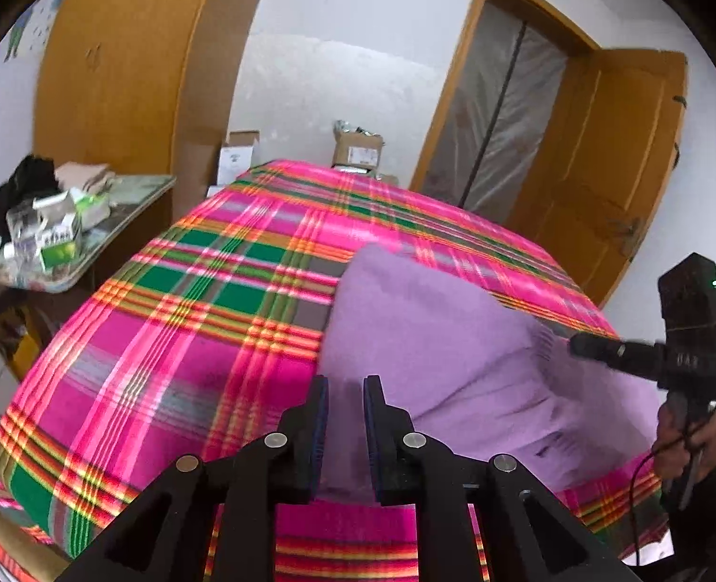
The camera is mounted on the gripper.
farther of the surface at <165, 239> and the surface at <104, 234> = the surface at <104, 234>
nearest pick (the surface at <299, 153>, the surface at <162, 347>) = the surface at <162, 347>
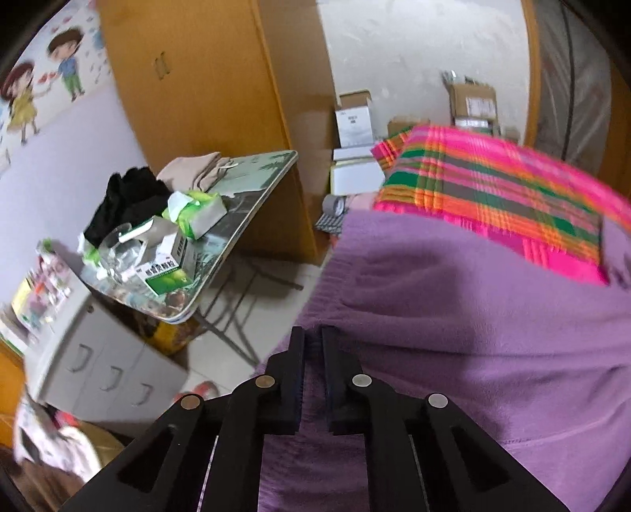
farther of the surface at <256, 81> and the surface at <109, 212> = the surface at <256, 81>
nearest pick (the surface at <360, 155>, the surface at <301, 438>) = the surface at <301, 438>
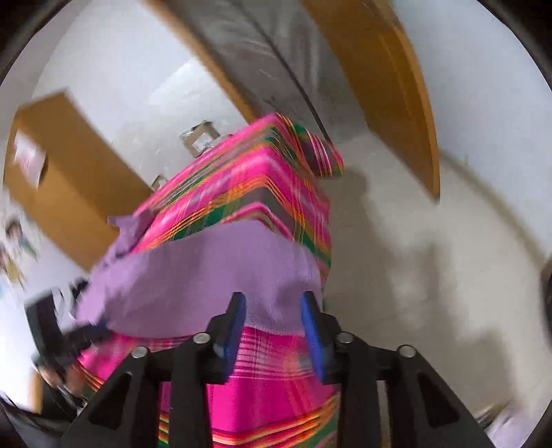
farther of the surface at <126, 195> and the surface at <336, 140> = the surface at <336, 140>
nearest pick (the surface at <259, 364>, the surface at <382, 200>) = the surface at <259, 364>
